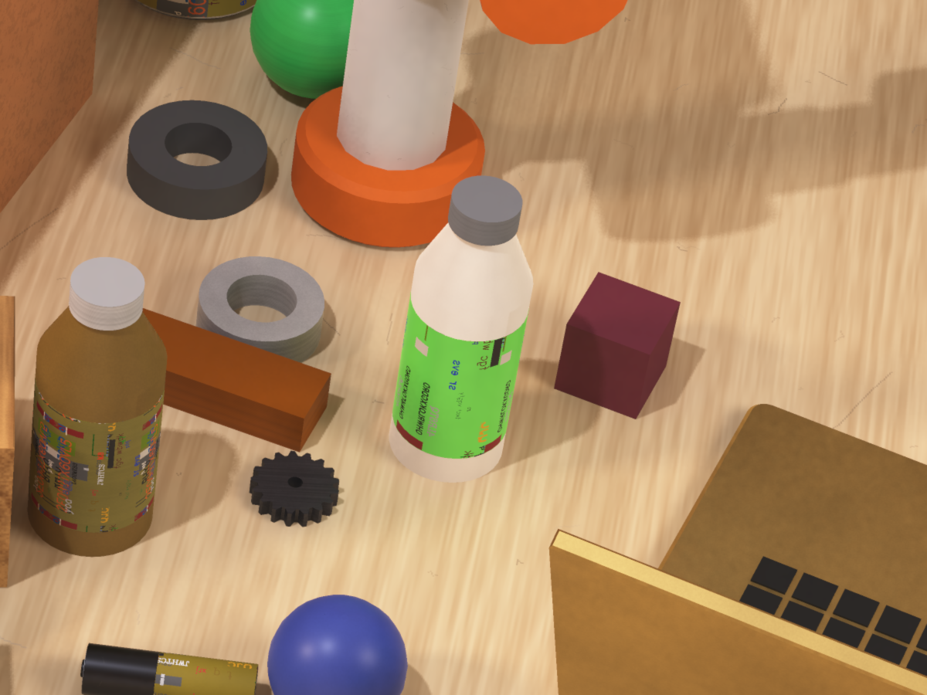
[request] i need the depth for the bottle near (463, 337)
Report lengths in metres.
[reply] approximately 1.50 m
[request] Estimate the camera's range to the block near (616, 345). Report lengths in metres.
[reply] approximately 1.58 m
[request] How far back from the lens is the point at (697, 498), in metres?
[reply] approximately 1.56 m
